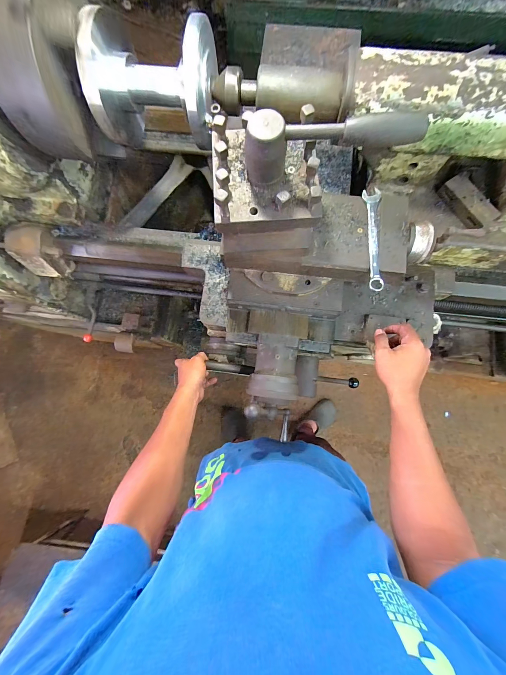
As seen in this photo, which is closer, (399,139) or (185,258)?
(399,139)

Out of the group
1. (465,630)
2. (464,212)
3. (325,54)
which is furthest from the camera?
(325,54)

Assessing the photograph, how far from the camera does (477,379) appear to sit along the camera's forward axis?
1500 mm

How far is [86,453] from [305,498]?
1.56 m

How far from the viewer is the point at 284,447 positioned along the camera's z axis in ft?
2.14

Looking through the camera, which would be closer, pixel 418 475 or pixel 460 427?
pixel 418 475

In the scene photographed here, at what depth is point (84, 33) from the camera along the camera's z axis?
14.69 inches

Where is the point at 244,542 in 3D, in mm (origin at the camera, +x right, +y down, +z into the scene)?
(-8, 210, 282)

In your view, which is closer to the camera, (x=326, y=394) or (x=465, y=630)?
(x=465, y=630)

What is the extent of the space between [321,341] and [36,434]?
5.991 feet

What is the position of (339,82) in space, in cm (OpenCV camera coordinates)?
(12.9, -37.8, 40.8)

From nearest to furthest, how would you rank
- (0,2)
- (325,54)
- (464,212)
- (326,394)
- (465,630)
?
(465,630) → (0,2) → (464,212) → (325,54) → (326,394)

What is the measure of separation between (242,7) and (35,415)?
2448mm

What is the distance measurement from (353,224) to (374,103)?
162 millimetres

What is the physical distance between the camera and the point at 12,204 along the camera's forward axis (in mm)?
664

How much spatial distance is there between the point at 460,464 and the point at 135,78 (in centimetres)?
187.6

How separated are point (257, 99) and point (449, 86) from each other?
0.891ft

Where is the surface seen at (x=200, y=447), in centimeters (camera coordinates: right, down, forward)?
(-29.1, 60.8, 151.5)

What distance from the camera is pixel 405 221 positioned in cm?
46.8

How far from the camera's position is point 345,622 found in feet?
0.69

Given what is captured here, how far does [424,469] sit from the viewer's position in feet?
1.32

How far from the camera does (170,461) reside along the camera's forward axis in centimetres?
46.3

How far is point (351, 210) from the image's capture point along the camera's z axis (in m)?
0.48
